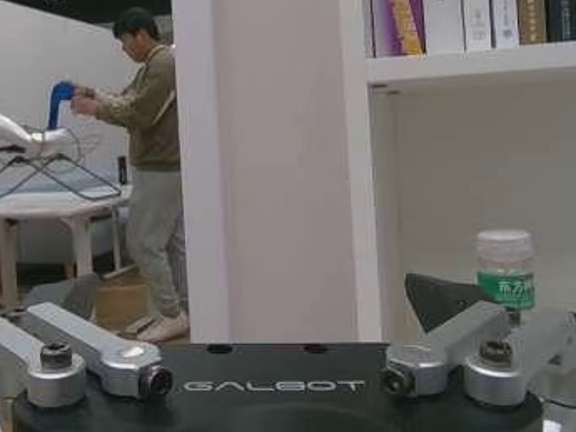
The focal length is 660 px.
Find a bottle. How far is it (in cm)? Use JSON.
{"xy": [505, 251], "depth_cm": 49.5}
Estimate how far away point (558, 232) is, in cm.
67.9
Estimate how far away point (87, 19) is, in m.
7.069
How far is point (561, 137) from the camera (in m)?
0.675
